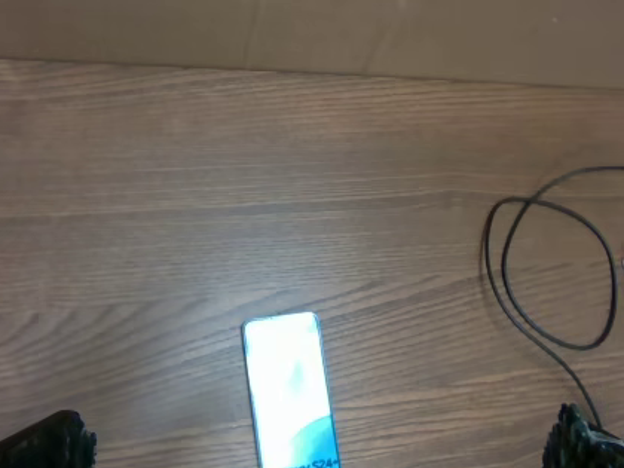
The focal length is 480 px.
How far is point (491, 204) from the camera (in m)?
0.61
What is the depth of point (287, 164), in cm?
53.6
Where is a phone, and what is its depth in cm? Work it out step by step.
Location: (296, 433)
Endpoints: (252, 406), (327, 395)
Size in pixels = √((327 − 252)² + (406 − 395)²) = 76 px
Physical size ≈ 7.4 cm
Distance = focal length × physical size ÷ size in pixels = 480 × 7.4 ÷ 76 = 46.7 cm
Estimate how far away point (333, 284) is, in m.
0.52
